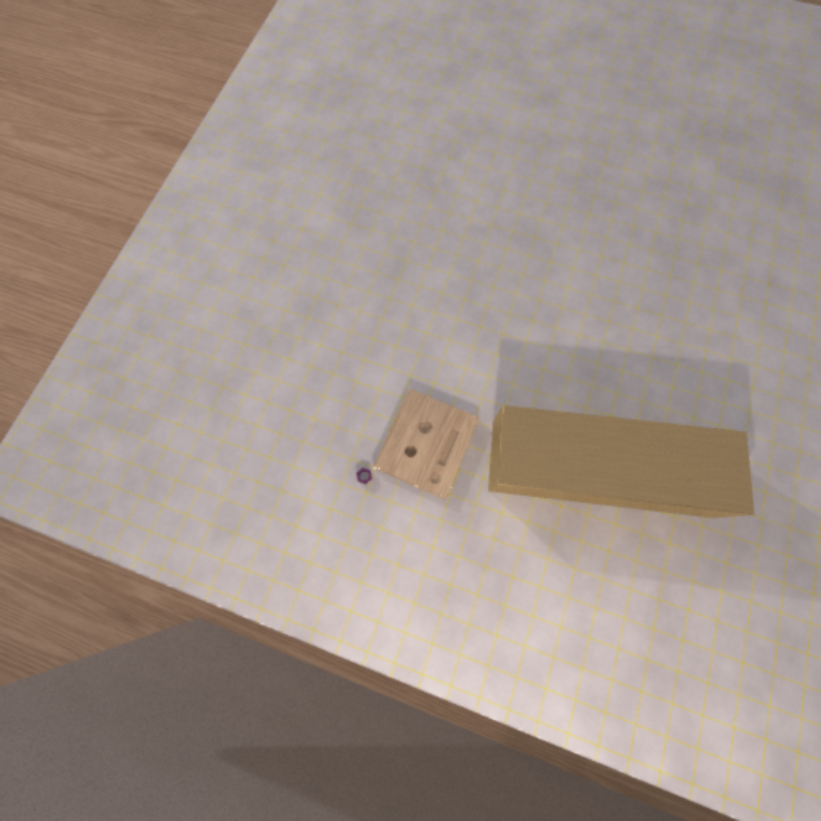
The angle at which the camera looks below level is 74 degrees.
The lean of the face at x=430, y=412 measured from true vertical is 89 degrees.
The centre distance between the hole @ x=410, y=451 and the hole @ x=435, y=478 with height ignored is 41 mm.
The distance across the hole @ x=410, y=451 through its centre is 14 mm.
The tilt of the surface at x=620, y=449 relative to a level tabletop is 0 degrees.
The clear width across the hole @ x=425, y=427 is 16 mm.
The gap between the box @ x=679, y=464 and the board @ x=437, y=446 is 17 mm.
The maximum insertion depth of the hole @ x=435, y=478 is 5 mm.
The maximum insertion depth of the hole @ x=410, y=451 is 9 mm.
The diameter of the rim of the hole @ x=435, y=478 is 12 mm.
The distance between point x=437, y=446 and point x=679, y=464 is 246 mm.
